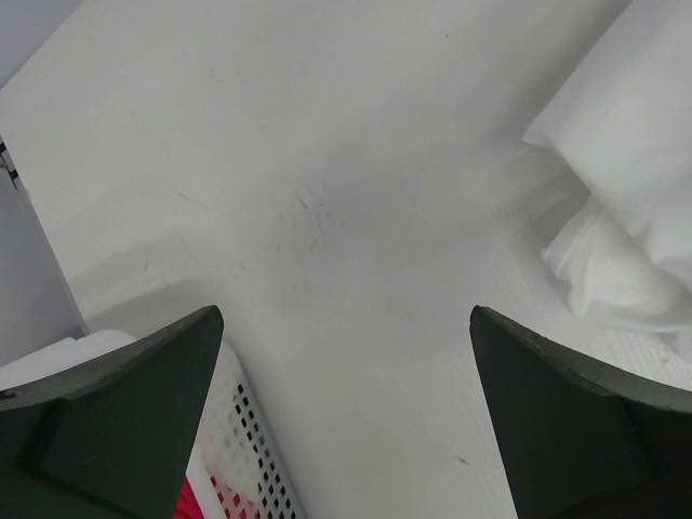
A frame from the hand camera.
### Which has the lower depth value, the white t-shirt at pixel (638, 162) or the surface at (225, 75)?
white t-shirt at pixel (638, 162)

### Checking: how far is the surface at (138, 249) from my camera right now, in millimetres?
358

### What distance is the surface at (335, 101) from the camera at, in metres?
0.271

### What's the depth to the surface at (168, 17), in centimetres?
30.8

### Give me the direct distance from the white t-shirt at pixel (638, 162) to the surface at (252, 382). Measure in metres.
0.289

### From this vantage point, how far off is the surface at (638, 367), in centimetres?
23.2

